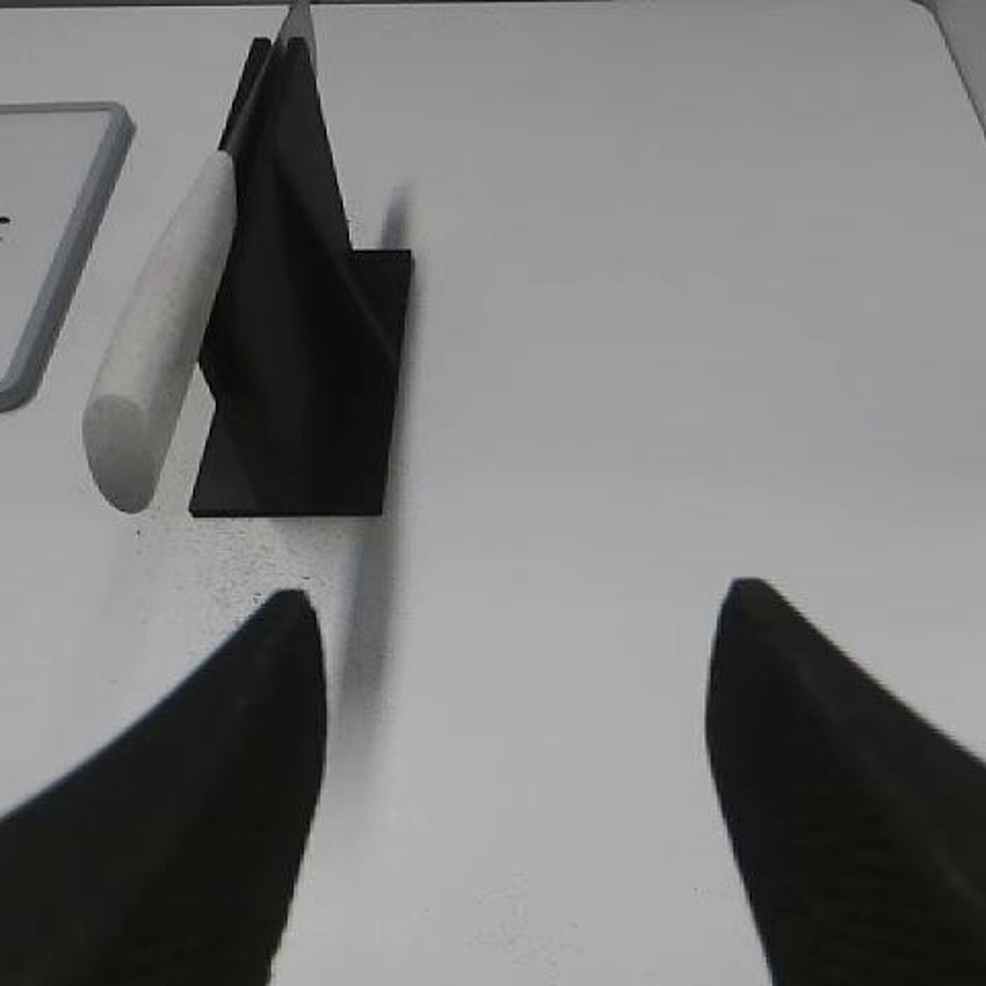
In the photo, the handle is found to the left of the gripper.
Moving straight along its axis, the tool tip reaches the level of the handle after 0.166 m.
